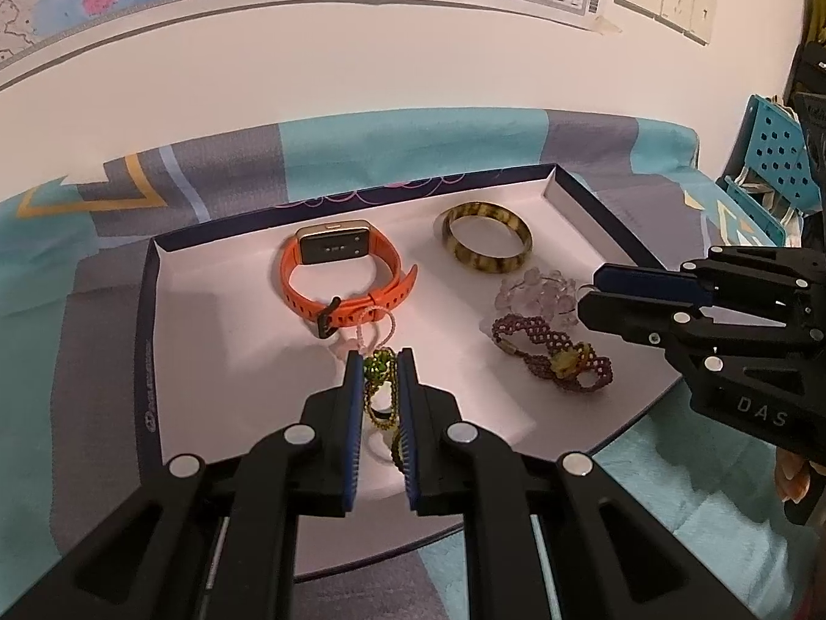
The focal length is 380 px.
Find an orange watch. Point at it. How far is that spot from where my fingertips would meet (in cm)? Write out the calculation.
Where the fingertips would meet: at (376, 363), depth ~ 13.1 cm
Orange watch: at (332, 242), depth ~ 21.2 cm
Forward = object depth - fingertip depth = 21.2 - 13.1 = 8.1 cm
Right of the fingertips ~ -2.5 cm
Down from the fingertips ~ -4.8 cm
Straight-line distance = sqrt(forward**2 + right**2 + down**2) = sqrt(8.1**2 + (-2.5)**2 + (-4.8)**2) = 9.7 cm
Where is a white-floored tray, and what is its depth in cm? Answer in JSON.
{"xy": [237, 363], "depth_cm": 17.1}
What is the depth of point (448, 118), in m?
0.299
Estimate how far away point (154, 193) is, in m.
0.248
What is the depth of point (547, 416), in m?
0.159
